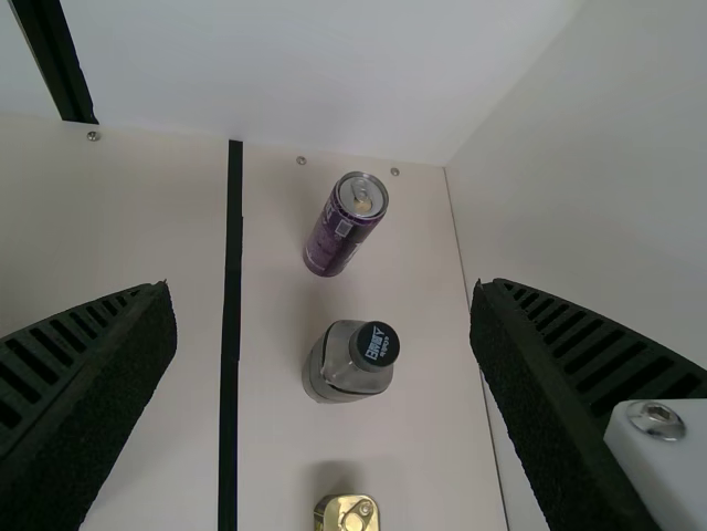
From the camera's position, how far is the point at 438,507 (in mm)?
481

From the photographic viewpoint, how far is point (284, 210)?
56.4cm

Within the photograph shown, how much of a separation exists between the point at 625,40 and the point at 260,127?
40.9 cm

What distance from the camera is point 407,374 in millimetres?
529

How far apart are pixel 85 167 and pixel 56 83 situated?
0.301ft

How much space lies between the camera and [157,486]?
40.7cm

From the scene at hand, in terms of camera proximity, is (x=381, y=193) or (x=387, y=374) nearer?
(x=387, y=374)

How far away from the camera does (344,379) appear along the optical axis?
1.231 feet

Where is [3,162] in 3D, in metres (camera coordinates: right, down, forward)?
(-0.392, -0.115, 0.480)

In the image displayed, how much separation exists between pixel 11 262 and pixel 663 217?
615mm

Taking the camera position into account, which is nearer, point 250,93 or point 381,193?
point 381,193

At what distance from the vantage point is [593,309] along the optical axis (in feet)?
1.35

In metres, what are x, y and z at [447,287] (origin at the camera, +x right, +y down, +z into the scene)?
(0.129, 0.030, 0.597)

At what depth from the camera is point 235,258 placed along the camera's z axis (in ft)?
1.70

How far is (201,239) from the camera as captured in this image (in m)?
0.51

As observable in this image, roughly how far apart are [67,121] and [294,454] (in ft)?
1.55

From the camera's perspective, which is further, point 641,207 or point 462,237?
point 462,237

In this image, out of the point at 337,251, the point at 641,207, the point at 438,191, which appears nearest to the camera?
the point at 641,207

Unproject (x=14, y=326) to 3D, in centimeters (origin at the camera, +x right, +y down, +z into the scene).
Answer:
(-33.6, 6.1, 42.5)

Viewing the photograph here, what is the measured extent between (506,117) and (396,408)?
0.38 m

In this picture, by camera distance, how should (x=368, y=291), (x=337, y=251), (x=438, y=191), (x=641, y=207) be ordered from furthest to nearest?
(x=438, y=191)
(x=368, y=291)
(x=337, y=251)
(x=641, y=207)

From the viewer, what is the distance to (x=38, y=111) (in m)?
0.50

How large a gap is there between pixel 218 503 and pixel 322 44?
1.564ft
